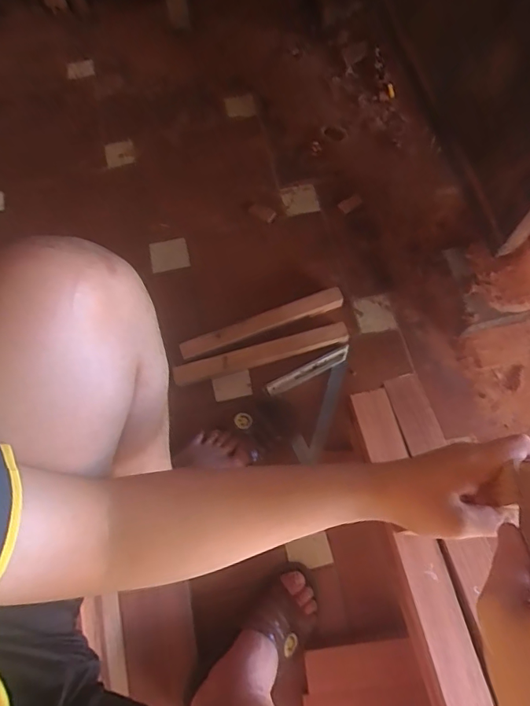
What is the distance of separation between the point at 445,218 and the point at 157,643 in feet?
3.05

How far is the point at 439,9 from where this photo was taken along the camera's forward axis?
1095 mm

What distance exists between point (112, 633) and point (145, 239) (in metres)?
0.72

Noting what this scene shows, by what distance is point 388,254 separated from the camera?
2.990 ft

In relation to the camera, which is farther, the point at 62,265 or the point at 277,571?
the point at 277,571

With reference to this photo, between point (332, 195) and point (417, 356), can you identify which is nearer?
point (417, 356)

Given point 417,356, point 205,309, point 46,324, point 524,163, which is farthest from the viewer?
point 205,309

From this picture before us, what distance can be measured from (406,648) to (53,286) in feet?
2.16

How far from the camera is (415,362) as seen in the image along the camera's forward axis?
2.679 ft

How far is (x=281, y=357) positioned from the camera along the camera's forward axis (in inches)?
32.52

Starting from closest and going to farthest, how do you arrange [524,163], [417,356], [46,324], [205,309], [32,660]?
[46,324]
[32,660]
[524,163]
[417,356]
[205,309]

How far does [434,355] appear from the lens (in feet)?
2.69

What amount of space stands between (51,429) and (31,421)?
1.6cm

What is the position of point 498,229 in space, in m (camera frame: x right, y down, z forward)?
(0.386, -0.204, 0.729)

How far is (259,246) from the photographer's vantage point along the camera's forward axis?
91.9 cm

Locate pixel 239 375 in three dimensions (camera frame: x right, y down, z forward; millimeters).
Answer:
(-48, 42, 826)

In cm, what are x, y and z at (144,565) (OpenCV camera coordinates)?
(-9.6, 16.9, 34.9)

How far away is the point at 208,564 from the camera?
1.210ft

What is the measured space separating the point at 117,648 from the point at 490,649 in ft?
1.84

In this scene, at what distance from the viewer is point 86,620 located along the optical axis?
1.879ft

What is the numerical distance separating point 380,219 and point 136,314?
68.2 cm

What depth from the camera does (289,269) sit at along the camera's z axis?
0.91m

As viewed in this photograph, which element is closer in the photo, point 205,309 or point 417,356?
point 417,356
